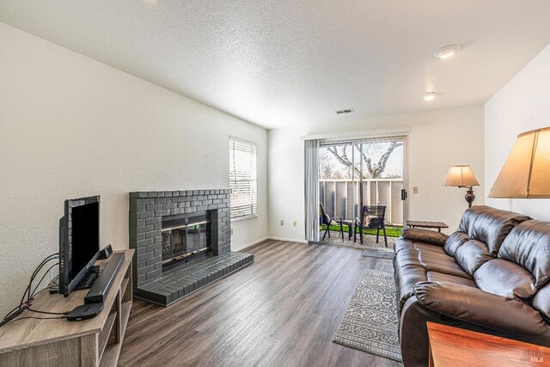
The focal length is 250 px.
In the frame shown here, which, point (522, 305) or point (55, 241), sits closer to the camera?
point (522, 305)

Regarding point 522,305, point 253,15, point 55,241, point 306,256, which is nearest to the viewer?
point 522,305

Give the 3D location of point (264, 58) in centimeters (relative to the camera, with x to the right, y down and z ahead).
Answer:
(-11, -125, 250)

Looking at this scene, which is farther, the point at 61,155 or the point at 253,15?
the point at 61,155

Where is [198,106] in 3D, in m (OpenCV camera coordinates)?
(-1.18, -1.18, 3.82)

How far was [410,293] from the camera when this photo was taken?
160 centimetres

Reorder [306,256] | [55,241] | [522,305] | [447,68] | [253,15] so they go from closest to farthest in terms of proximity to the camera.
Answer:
[522,305] → [253,15] → [55,241] → [447,68] → [306,256]

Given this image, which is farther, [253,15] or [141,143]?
[141,143]

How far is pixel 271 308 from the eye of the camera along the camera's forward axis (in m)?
2.58

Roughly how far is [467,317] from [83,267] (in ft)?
8.03

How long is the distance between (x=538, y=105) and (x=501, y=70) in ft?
1.91

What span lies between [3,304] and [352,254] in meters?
4.37

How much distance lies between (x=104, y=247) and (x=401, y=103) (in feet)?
14.7

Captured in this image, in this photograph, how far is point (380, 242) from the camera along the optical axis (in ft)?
17.3

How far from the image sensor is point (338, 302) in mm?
2709

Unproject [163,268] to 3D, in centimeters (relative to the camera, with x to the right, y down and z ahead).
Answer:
(-145, 111, 325)

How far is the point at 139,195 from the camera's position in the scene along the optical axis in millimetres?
2850

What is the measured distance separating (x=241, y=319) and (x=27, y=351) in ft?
5.00

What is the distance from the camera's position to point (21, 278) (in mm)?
2033

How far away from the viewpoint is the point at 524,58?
2.51m

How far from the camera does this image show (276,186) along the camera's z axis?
5.67 metres

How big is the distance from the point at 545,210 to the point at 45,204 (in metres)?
4.55

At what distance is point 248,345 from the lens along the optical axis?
1.99 metres
